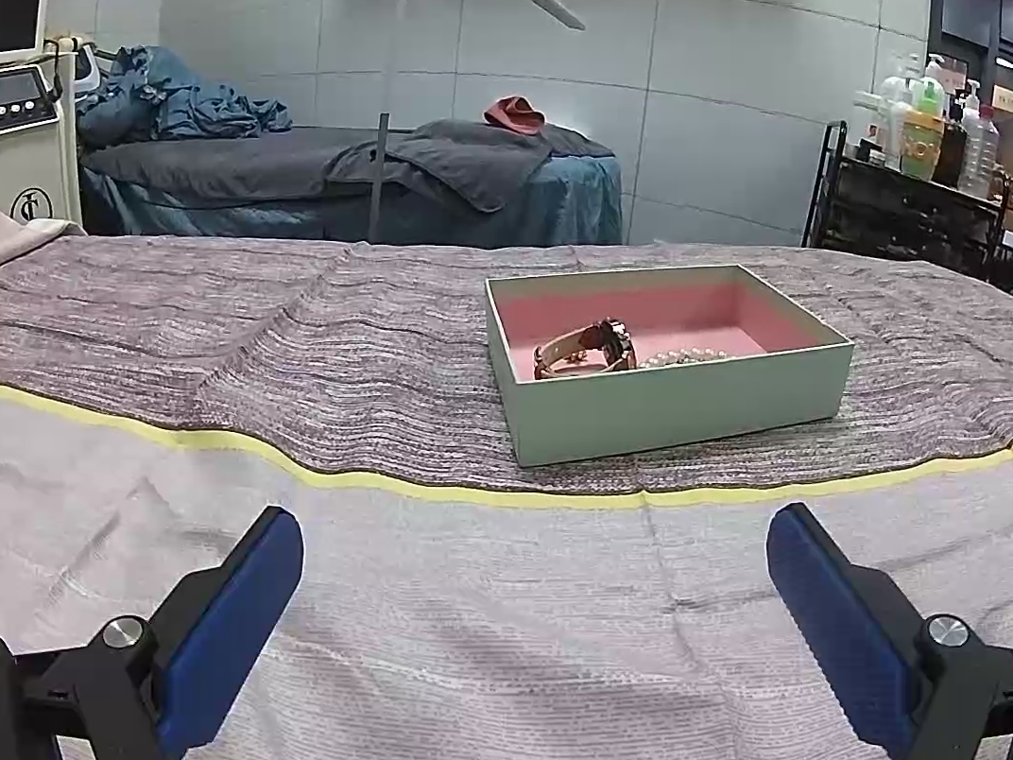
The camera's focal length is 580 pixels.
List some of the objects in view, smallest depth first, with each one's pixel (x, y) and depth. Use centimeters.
green open box: [785, 367], 29.1 cm
wristwatch: [609, 336], 35.1 cm
massage bed: [201, 186], 120.0 cm

